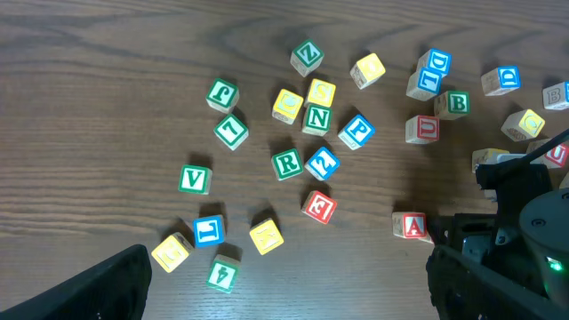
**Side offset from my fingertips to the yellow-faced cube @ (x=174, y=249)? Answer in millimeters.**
Something like 123 mm left.

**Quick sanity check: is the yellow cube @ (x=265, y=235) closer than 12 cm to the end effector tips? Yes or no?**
no

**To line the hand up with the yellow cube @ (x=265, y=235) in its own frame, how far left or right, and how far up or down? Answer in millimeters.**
Shift 24 mm left and 150 mm down.

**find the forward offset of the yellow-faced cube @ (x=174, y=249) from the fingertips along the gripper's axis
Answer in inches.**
The yellow-faced cube @ (x=174, y=249): 6.7 in.

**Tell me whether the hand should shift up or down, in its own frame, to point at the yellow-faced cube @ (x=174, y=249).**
Move down.

